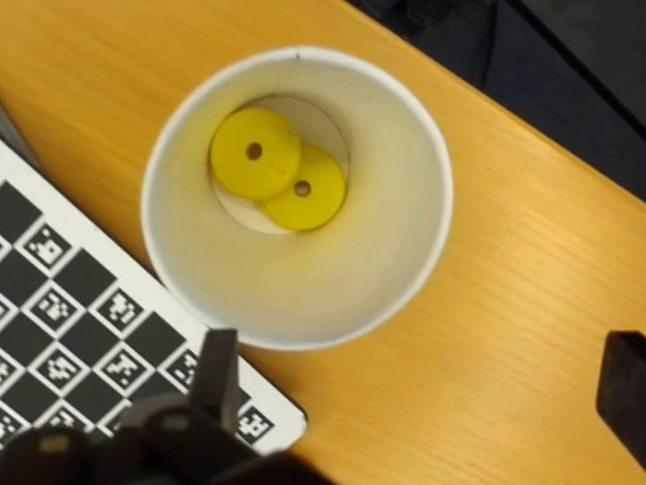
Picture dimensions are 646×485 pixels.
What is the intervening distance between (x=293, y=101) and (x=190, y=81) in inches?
1.75

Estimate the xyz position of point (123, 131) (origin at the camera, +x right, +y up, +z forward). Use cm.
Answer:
(-8.6, 4.7, 28.8)

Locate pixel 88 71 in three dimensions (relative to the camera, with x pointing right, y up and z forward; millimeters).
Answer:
(-98, 71, 281)

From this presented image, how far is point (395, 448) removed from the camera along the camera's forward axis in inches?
13.24

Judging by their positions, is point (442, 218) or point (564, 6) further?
point (564, 6)

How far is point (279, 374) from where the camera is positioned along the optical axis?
32.0cm

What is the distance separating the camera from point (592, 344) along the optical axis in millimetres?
334

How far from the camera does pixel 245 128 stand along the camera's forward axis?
27.1cm

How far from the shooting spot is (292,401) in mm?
303

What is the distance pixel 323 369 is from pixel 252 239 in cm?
7.9

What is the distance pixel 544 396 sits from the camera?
13.33 inches

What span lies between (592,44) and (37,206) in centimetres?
28.1

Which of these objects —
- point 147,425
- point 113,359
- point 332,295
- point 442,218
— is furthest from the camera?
point 113,359

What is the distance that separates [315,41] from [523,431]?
0.215m

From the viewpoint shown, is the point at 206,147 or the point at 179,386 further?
the point at 179,386

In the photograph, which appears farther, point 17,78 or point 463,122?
point 463,122

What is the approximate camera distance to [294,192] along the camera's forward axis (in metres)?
0.287

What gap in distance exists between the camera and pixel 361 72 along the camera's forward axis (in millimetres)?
190

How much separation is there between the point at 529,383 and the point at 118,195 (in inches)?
8.47

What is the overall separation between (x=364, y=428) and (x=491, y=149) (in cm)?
14.6

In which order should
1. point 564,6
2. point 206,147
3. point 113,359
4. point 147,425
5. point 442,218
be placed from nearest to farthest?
point 147,425
point 442,218
point 206,147
point 113,359
point 564,6

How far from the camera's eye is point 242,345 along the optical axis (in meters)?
0.316

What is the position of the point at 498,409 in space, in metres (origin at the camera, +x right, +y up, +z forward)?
(0.087, -0.083, 0.337)
